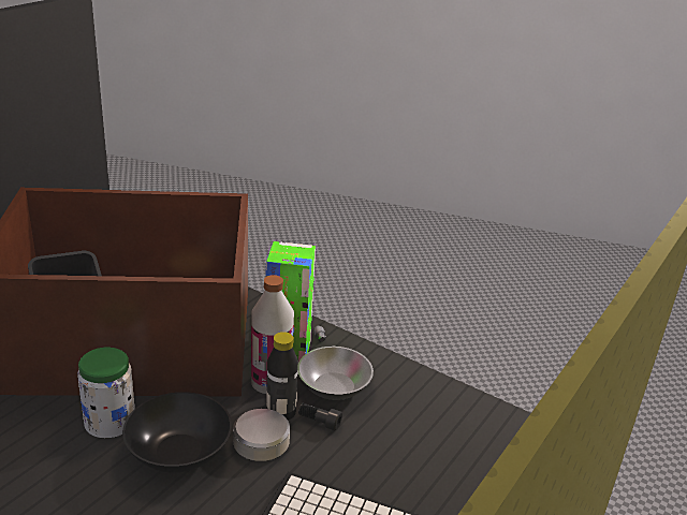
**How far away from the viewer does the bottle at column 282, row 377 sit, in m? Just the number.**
1.22

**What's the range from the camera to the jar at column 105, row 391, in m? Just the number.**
1.16

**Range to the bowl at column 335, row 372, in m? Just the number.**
1.37

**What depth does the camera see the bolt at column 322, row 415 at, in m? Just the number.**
1.25

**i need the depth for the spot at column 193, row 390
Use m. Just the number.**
1.30

